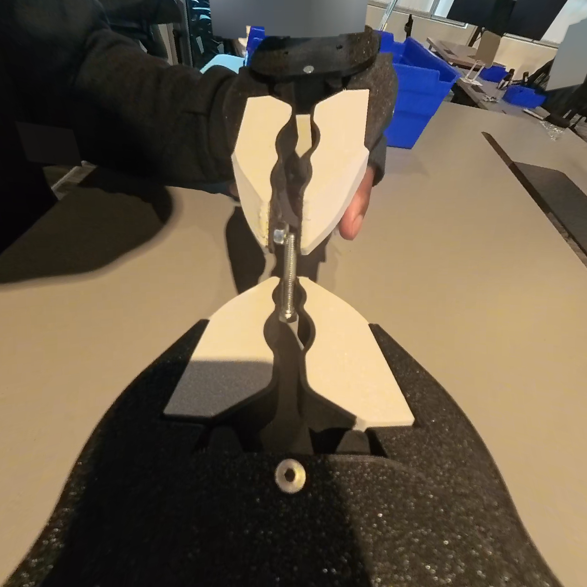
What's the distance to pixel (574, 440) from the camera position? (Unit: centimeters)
19 centimeters
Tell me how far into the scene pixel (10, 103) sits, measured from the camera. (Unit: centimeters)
20 centimeters
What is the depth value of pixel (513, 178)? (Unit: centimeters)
43 centimeters
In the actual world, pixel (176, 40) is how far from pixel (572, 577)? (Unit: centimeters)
219 centimeters
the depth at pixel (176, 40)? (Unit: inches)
57 inches
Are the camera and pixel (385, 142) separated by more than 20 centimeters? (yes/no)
No
